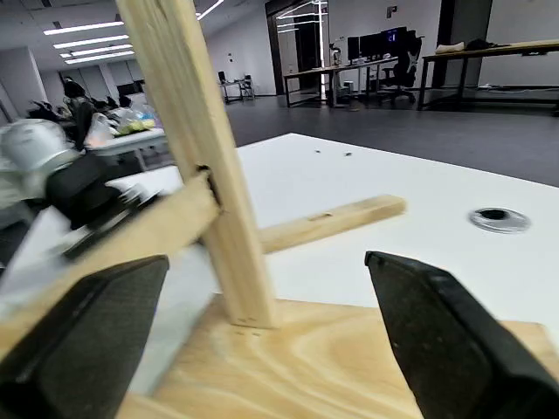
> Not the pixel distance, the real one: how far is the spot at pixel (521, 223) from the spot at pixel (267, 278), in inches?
I get 12.0in.
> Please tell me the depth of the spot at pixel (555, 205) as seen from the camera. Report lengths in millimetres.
It's roughly 317mm from the lens.
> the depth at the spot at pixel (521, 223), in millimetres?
Somewhere near 301mm.
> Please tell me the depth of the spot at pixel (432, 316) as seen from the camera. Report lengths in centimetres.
Roughly 6.3cm from the viewpoint.
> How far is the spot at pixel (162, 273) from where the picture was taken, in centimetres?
Looks like 9.5cm.
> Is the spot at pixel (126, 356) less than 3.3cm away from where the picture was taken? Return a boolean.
false
